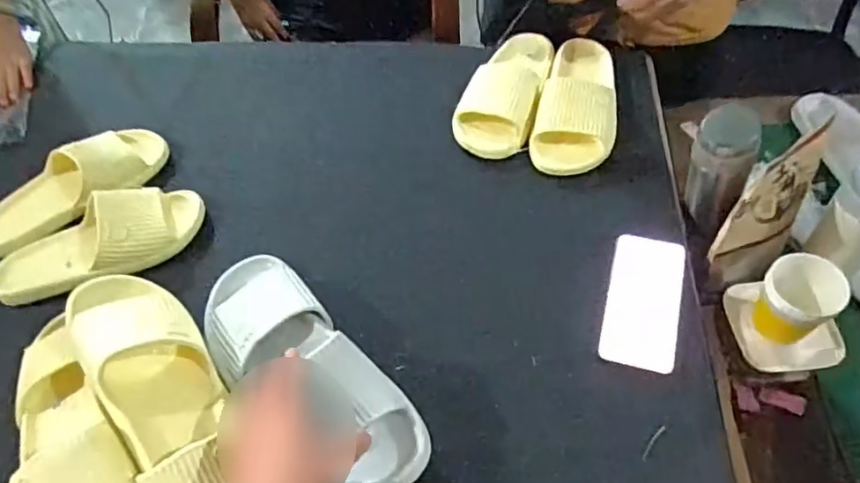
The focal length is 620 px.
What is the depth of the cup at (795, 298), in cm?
65.8
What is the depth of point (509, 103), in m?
0.841
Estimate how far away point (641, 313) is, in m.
0.664
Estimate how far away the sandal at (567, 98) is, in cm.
85.5
